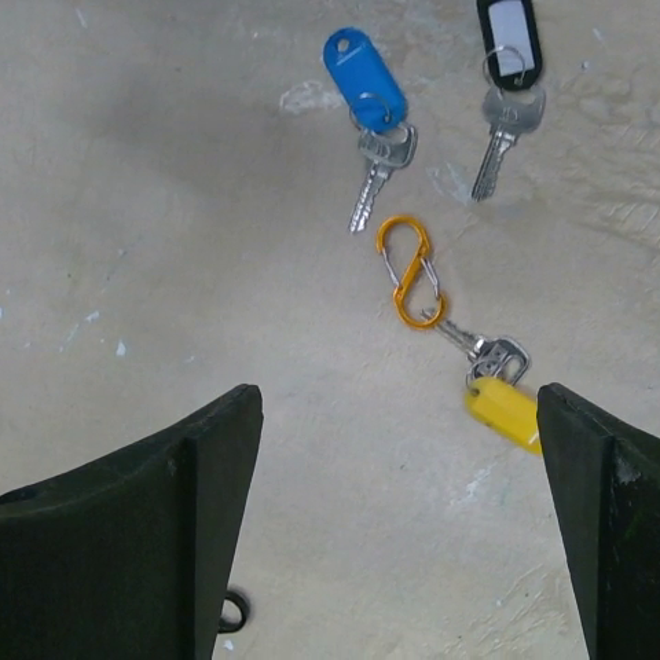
- Tell me the width of the blue-tagged key at pixel (x=370, y=90) in the real world. No need to be exact.
- 2 centimetres.
- How long is it, the blue-tagged key at pixel (x=370, y=90)? No need to be exact.
- 5 centimetres.
